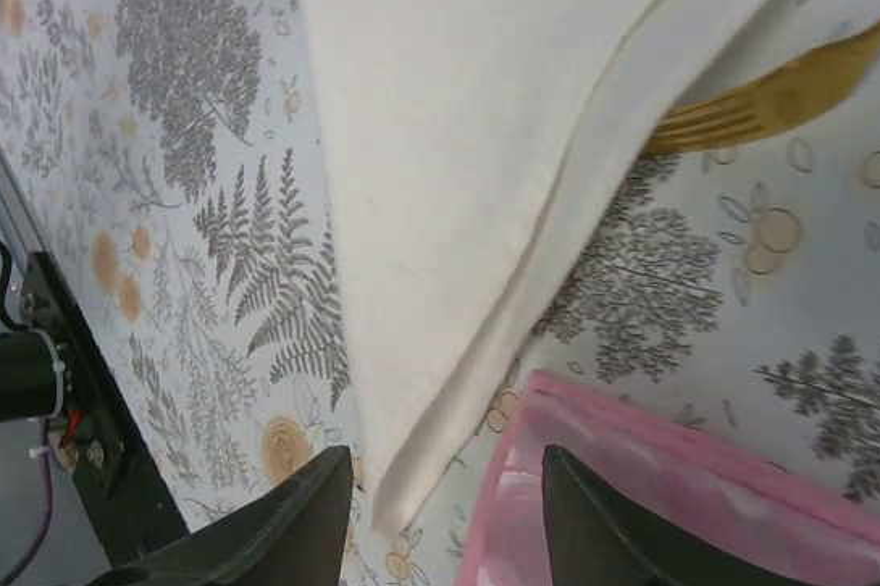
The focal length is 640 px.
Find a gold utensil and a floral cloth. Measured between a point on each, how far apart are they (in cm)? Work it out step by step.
Gold utensil: at (814, 81), depth: about 14.6 cm
Floral cloth: at (764, 291), depth: about 15.9 cm
Offset across the image: about 4.8 cm
Depth offset = 15.9 - 14.6 = 1.3 cm
Total distance = sqrt(offset across the image^2 + depth offset^2) = sqrt(4.8^2 + 1.3^2) = 5.0 cm
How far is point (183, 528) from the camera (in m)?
0.38
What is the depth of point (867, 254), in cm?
14.4
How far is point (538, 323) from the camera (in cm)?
20.3
